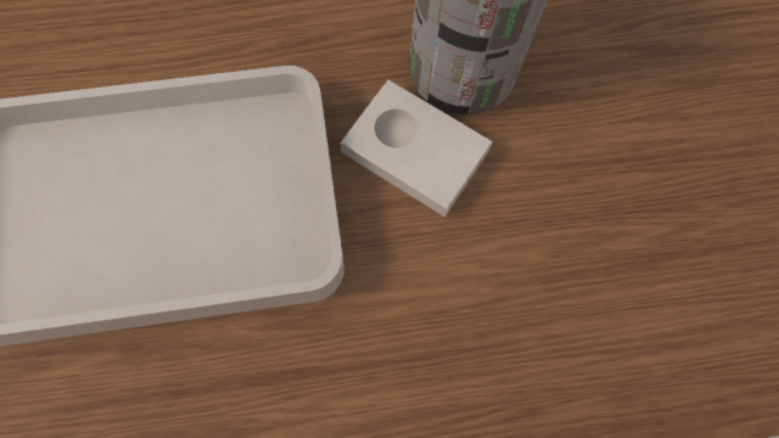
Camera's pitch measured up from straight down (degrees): 19
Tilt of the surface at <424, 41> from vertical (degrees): 0
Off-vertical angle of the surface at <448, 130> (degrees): 90
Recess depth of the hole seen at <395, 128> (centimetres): 1.0
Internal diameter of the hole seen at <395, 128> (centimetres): 2.5
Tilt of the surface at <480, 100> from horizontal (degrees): 90
